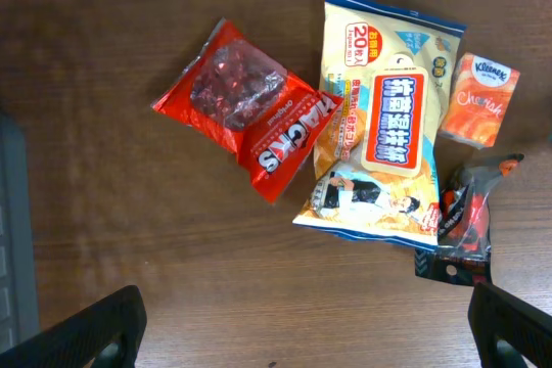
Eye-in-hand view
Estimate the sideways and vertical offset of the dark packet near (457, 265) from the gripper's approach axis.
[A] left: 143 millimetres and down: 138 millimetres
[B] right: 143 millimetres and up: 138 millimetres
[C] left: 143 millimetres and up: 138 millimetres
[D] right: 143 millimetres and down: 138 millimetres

[D] right: 143 millimetres and down: 138 millimetres

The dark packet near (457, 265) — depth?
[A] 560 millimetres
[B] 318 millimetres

[B] 318 millimetres

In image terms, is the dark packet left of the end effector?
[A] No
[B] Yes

[A] No

